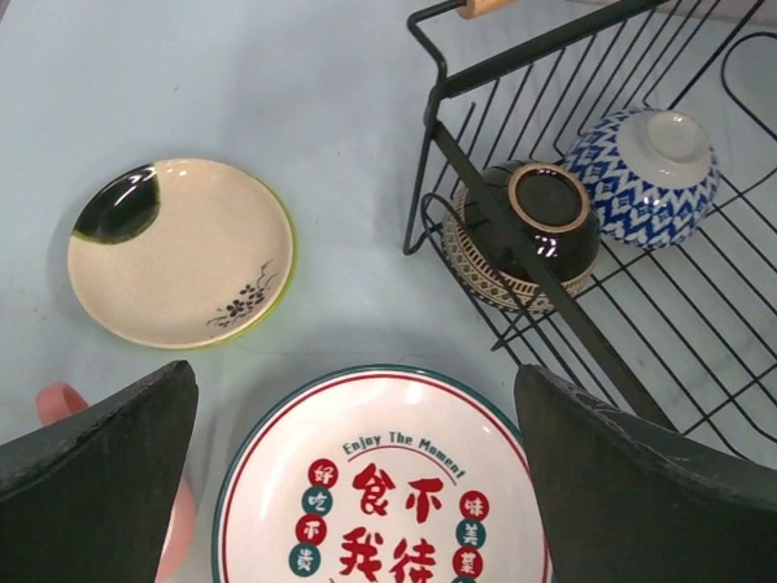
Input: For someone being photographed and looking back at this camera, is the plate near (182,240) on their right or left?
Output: right
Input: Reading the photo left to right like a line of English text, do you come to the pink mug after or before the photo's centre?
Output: before
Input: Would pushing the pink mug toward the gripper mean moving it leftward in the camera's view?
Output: no
